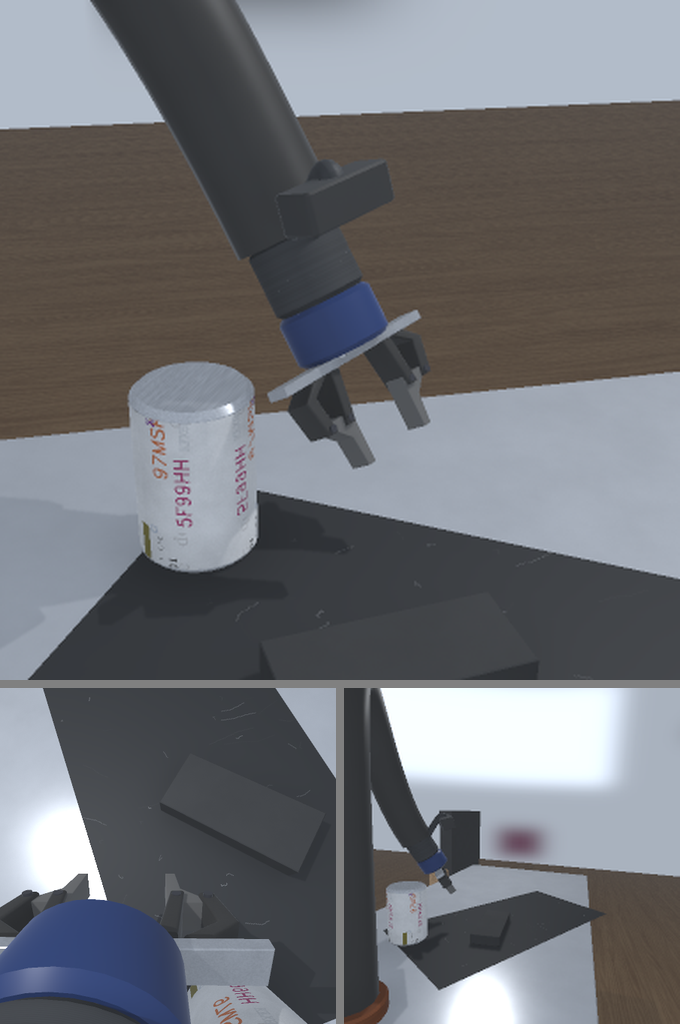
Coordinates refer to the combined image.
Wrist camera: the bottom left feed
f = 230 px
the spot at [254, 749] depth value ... 25 centimetres
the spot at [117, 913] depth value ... 7 centimetres
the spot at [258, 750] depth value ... 25 centimetres
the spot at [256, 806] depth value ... 21 centimetres
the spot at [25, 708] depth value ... 27 centimetres
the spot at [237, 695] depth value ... 26 centimetres
